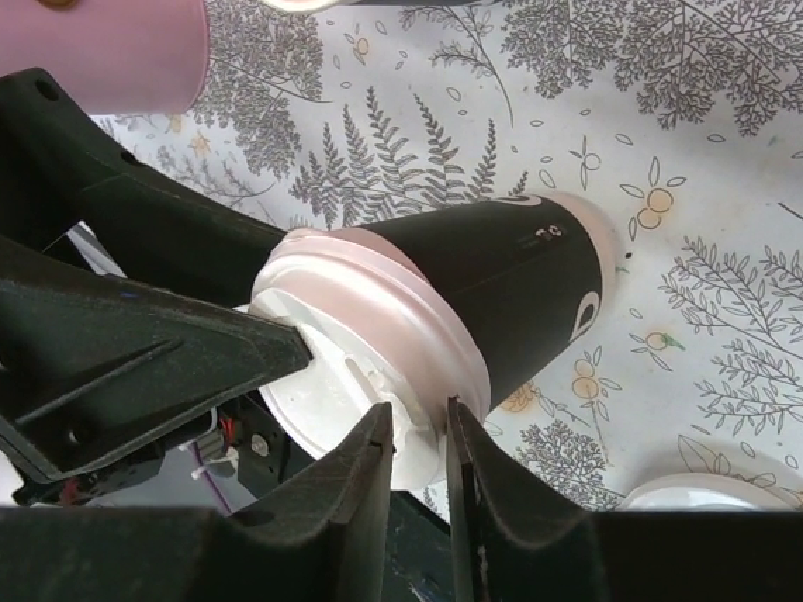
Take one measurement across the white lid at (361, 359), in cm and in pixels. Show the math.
True span ≈ 7.4 cm
Opposite edges: (266, 264), (441, 439)
Span in the image = √((441 - 266)² + (439 - 264)²) = 247 px
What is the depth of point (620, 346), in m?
0.244
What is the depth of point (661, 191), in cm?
21.3
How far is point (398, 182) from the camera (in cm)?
28.7
